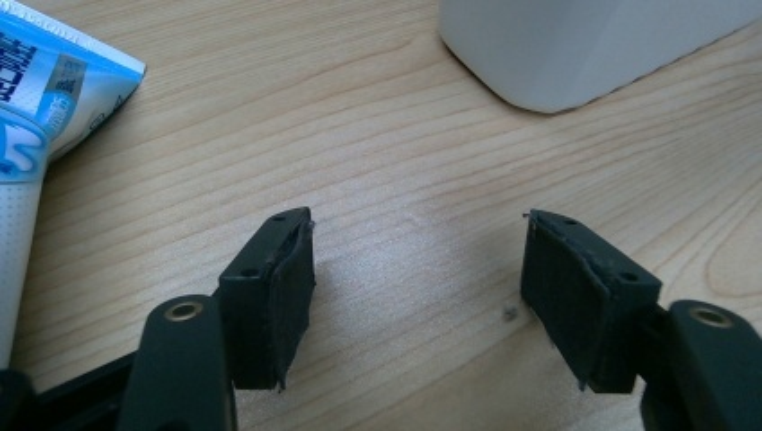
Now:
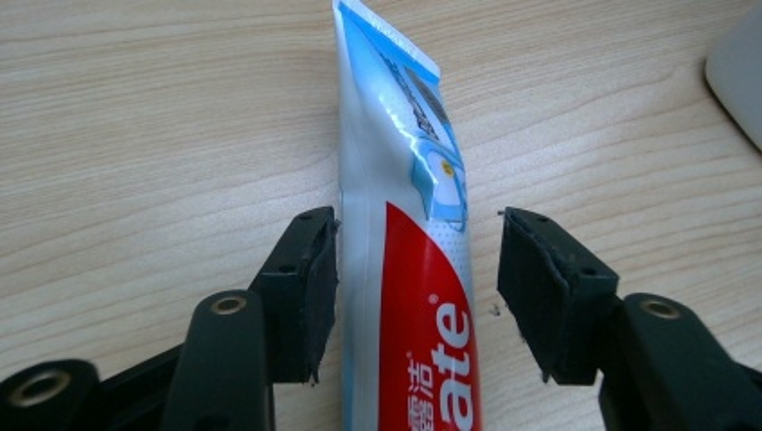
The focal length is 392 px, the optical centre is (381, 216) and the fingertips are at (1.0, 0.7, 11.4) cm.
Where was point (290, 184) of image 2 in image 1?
out of view
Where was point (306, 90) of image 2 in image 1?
out of view
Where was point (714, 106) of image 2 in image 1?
[455, 65]
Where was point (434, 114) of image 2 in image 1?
[43, 83]
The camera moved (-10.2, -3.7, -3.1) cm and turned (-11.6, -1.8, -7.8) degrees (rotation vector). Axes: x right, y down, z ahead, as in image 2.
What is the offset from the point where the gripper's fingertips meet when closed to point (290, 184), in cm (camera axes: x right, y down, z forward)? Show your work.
Same point in image 1: out of view, so can't triangulate
Depth by eye ≈ 15.1 cm
Right of the camera = (x - centre x) * depth / focal length = (290 - 381) * 15.1 / 392 = -3.5 cm
Down from the camera = (y - centre y) * depth / focal length = (184 - 216) * 15.1 / 392 = -1.2 cm
From the fingertips = (right, down, depth) - fingertips = (-3.5, -1.2, 15.1) - (1.0, 0.7, 11.4) = (-4.5, -1.9, 3.7) cm
If I closed now, would that point be between the fingertips? no
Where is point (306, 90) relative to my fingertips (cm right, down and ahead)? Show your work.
Same point in image 1: out of view, so can't triangulate
Depth by eye ≈ 16.5 cm
Right of the camera = (x - centre x) * depth / focal length = (306 - 381) * 16.5 / 392 = -3.2 cm
Down from the camera = (y - centre y) * depth / focal length = (90 - 216) * 16.5 / 392 = -5.3 cm
From the fingertips = (right, down, depth) - fingertips = (-3.2, -5.3, 16.5) - (1.0, 0.7, 11.4) = (-4.2, -6.0, 5.1) cm
If I closed now, would that point be between the fingertips? no
